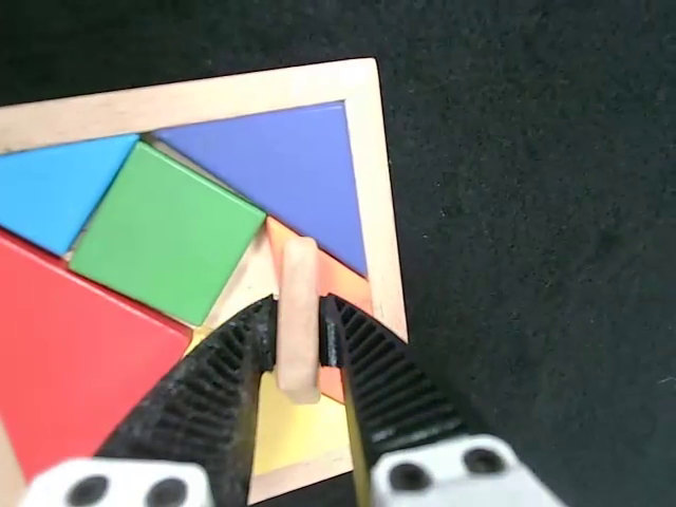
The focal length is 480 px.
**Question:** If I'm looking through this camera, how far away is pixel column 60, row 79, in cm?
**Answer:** 11.5 cm

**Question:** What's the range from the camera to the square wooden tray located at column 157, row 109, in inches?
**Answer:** 4.6 in

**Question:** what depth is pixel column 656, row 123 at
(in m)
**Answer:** 0.169 m

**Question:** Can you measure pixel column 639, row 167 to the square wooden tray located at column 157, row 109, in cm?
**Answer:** 16.1 cm

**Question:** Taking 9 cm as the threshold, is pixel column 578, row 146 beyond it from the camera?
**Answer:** Yes

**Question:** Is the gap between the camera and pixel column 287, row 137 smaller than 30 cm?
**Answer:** Yes

